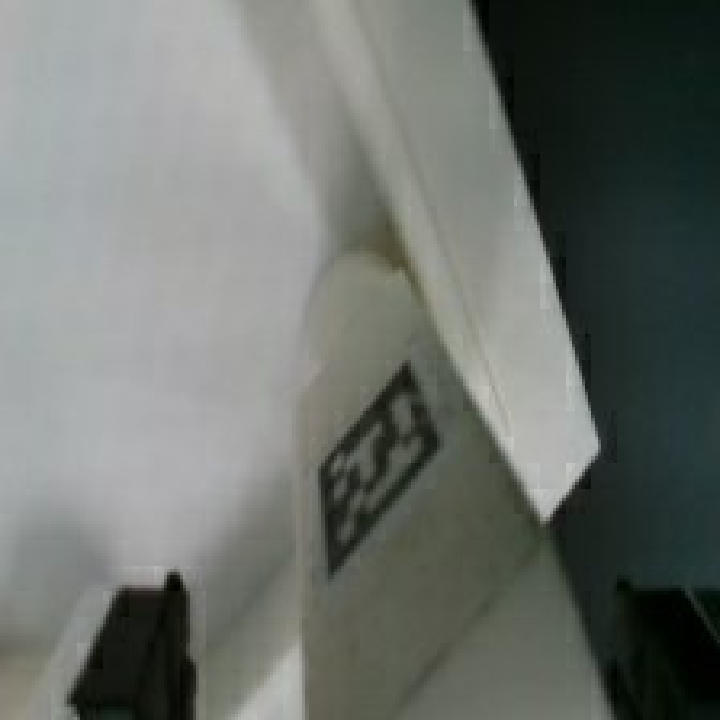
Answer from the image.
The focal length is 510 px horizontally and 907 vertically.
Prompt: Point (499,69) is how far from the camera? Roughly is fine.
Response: 15 cm

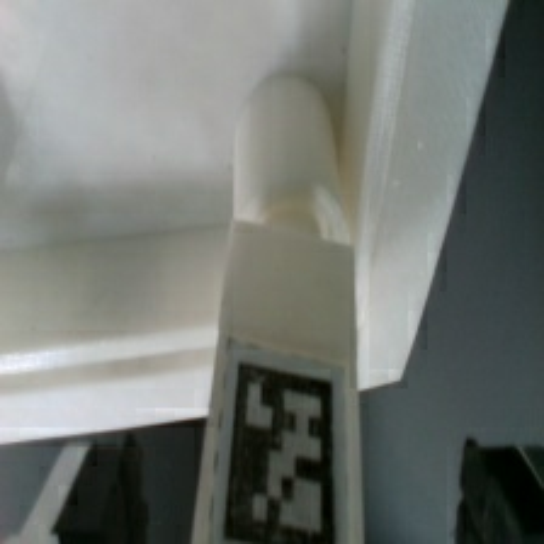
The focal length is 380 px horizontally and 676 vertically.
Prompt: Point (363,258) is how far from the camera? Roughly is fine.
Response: 12 cm

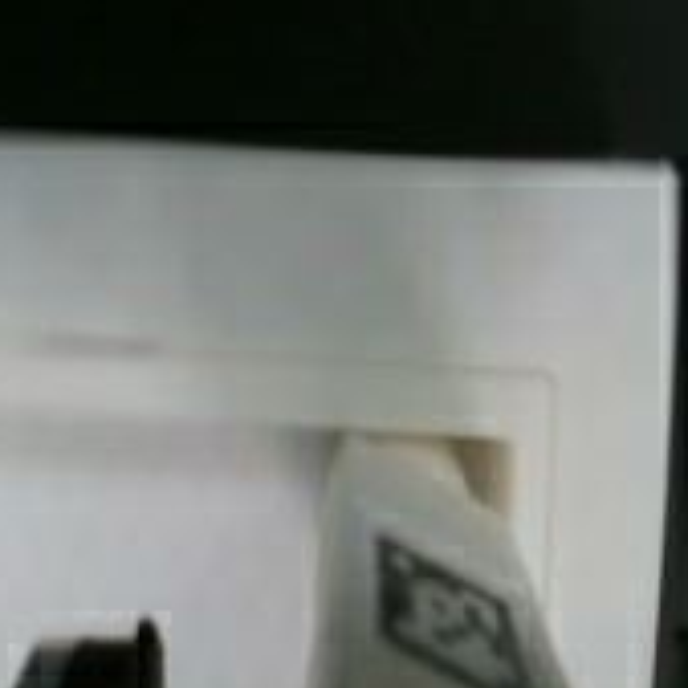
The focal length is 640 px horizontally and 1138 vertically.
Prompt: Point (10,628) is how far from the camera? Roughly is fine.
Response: 15 cm

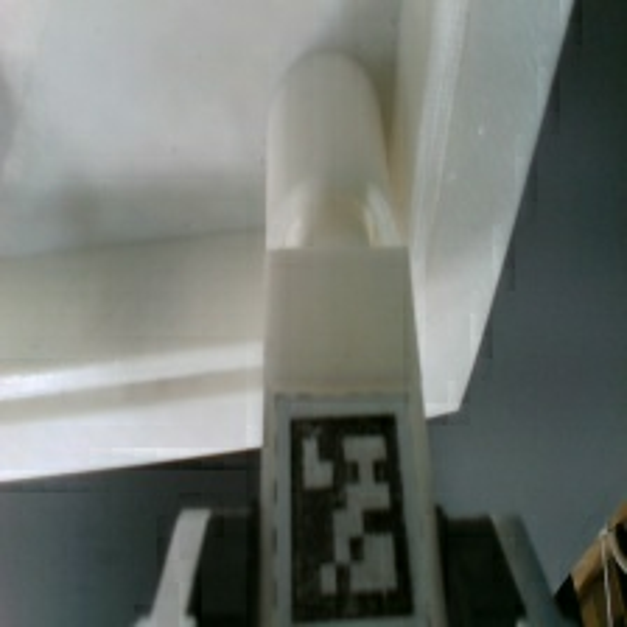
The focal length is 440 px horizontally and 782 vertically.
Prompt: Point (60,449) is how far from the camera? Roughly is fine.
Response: 14 cm

